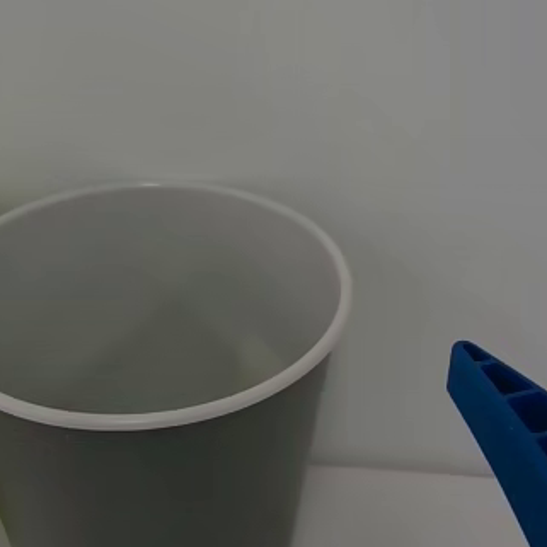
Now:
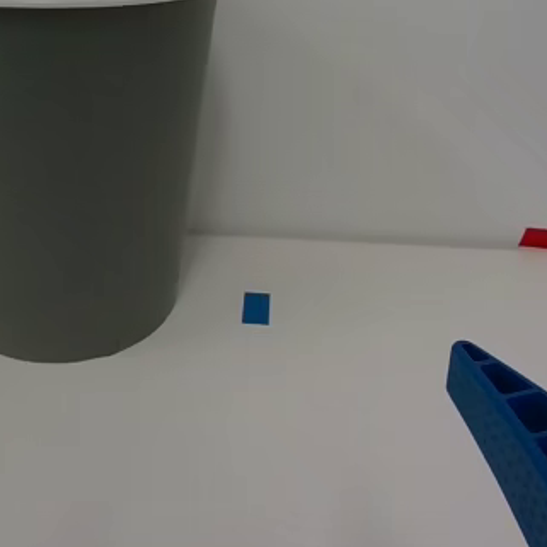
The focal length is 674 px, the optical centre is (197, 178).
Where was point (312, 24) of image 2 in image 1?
[435, 260]
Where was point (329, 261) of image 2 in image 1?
[453, 510]
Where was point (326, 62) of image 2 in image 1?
[450, 298]
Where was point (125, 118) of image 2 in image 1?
[237, 495]
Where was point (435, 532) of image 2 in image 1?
out of view
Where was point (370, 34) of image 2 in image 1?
[505, 271]
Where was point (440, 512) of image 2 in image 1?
out of view
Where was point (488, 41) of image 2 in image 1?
out of view
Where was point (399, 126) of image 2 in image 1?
[536, 362]
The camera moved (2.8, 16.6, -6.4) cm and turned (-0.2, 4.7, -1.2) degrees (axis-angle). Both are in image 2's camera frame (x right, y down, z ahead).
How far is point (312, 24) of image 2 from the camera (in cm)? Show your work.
Same point in image 1: (435, 260)
Lens distortion: small
With the camera's turn undone = (435, 260) rotated by (0.2, -4.7, 1.2) degrees = (373, 260)
Shift in y = 260 - 24 = 236 px
Pixels from centre = 260 - 178 = 82 px
Depth = (focal length * move down - pixels from centre * move ahead) / shift = (674 * 16.6 - 82 * (-6.4)) / 236 = (11188.4 - (-524.8)) / 236 = 11713.2 / 236 = 49.6 cm
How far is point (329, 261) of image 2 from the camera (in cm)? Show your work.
Same point in image 1: (453, 510)
Lens distortion: too large to triangulate
Depth by eye ~ 53.9 cm
